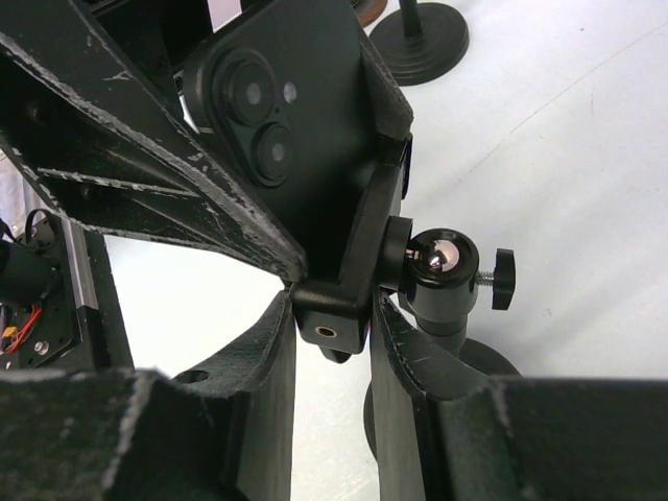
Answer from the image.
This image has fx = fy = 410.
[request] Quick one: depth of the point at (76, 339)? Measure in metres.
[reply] 0.419
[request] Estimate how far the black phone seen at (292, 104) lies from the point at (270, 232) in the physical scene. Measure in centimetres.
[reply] 3.8
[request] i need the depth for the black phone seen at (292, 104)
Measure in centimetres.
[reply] 11.8
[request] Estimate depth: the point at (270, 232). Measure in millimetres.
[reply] 112
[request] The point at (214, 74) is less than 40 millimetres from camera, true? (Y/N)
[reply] N.
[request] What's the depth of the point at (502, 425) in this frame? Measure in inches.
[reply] 1.5
